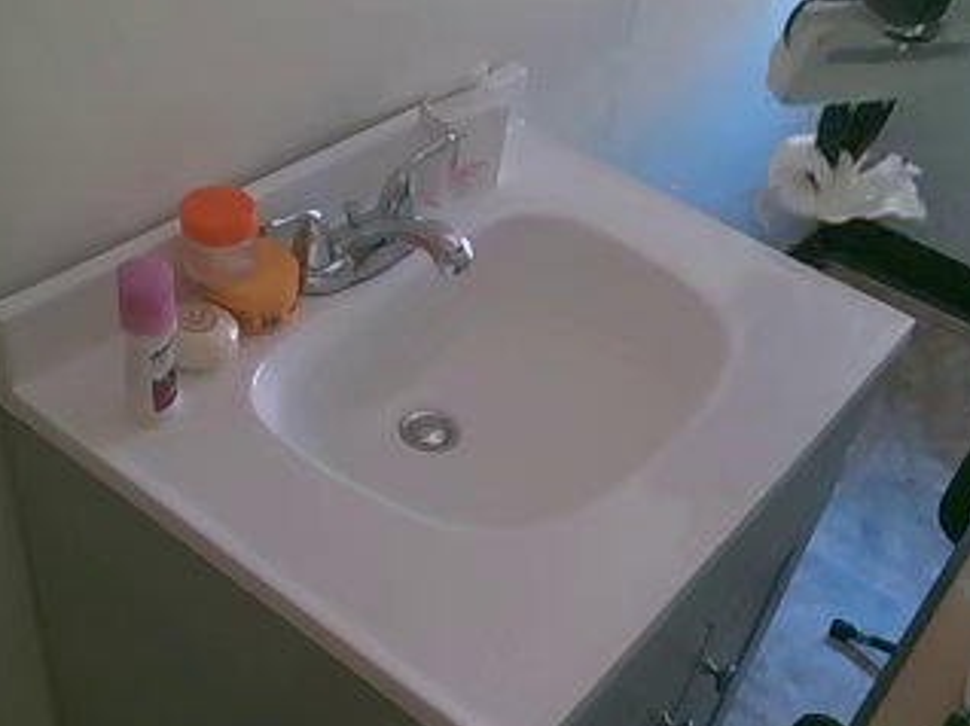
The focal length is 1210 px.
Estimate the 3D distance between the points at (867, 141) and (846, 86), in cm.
8.3
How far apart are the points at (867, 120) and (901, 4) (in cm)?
24.5
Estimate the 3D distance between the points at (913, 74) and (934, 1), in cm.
21.9
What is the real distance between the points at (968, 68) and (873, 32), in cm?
11.8
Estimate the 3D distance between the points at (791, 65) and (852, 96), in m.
0.07
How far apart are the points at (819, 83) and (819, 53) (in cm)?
3.0
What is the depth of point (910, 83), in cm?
98.7
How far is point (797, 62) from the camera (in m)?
0.93
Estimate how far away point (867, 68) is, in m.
0.96
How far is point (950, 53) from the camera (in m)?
0.98
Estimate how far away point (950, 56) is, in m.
0.98
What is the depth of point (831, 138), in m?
1.02
